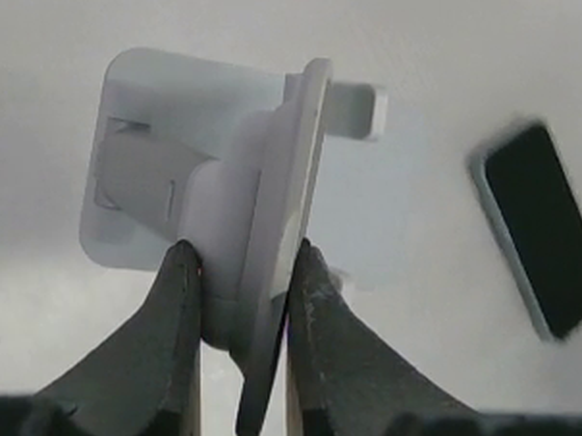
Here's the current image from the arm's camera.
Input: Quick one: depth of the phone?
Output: Approx. 51.8 cm
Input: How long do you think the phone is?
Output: Approx. 14.8 cm
